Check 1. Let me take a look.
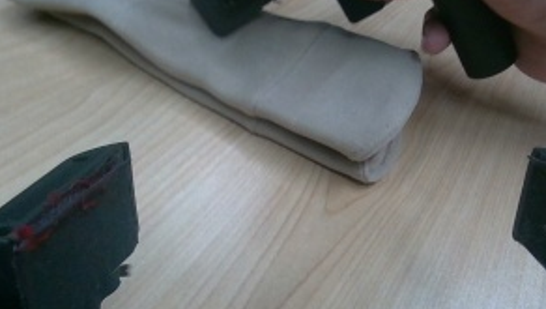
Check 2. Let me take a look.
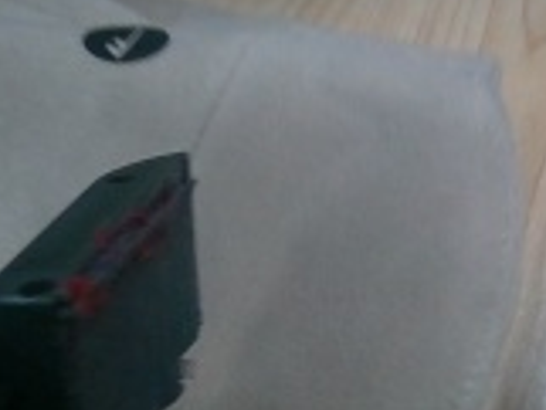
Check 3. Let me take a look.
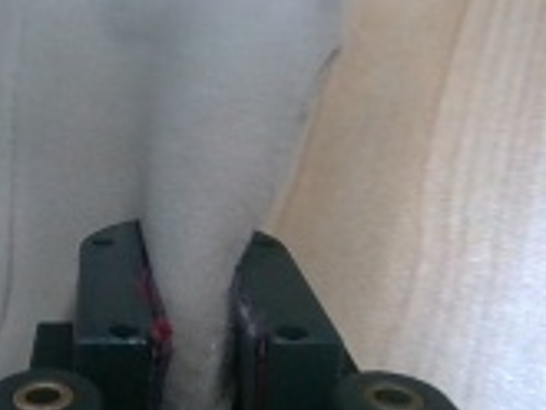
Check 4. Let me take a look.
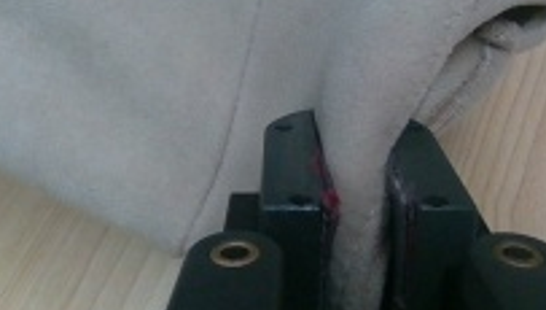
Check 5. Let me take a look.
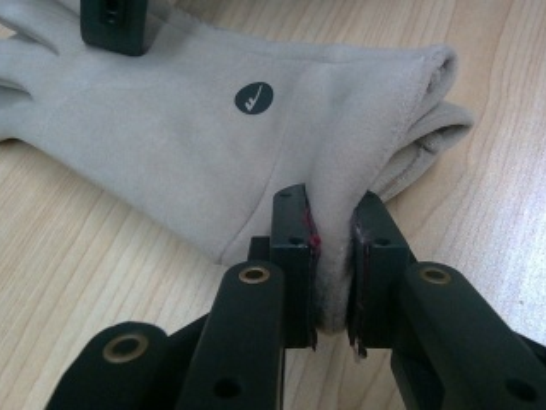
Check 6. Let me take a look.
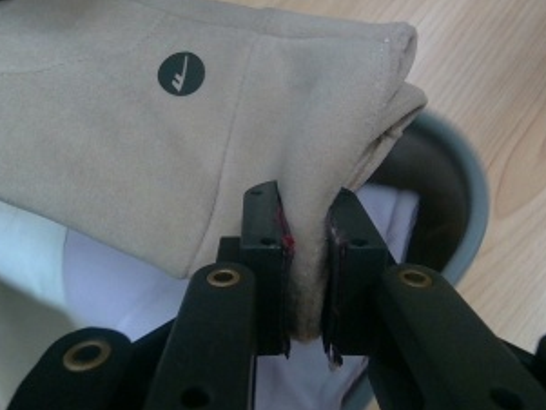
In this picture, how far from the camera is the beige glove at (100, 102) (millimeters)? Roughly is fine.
119 mm.
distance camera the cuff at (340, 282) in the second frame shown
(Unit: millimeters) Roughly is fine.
127 mm.
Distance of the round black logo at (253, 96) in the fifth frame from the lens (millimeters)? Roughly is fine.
139 mm.
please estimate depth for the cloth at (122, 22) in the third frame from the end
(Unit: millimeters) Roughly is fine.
126 mm.
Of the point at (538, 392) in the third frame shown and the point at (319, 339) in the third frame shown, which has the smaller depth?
The point at (319, 339) in the third frame shown.
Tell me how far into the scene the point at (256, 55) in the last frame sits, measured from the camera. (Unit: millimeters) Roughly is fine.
124 mm.
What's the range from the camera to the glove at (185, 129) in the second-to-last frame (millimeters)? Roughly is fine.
142 mm.
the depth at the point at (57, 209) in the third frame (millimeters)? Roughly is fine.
112 mm.
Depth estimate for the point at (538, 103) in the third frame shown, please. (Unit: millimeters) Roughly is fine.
132 mm.
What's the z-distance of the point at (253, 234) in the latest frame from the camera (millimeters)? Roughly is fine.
79 mm.
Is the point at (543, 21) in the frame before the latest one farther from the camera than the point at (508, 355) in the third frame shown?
Yes.
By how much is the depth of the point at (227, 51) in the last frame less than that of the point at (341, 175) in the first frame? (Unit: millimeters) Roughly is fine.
49 mm.
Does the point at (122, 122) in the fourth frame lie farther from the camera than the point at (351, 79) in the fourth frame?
Yes.
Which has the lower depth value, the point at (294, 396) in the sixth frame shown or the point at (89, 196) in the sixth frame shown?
The point at (89, 196) in the sixth frame shown.
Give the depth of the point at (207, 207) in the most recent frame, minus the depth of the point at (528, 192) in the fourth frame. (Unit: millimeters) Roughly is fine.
-48 mm.
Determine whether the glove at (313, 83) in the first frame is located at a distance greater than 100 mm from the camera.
Yes.
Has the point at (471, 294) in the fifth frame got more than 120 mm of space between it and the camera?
No.
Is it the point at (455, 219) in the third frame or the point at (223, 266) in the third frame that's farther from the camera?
The point at (455, 219) in the third frame.
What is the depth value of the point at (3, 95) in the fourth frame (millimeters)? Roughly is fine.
123 mm.
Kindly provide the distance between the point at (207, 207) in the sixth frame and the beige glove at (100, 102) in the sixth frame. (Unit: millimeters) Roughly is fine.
49 mm.
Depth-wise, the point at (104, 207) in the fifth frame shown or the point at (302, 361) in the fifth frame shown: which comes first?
The point at (302, 361) in the fifth frame shown.
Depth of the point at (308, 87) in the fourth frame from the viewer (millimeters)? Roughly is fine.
108 mm.
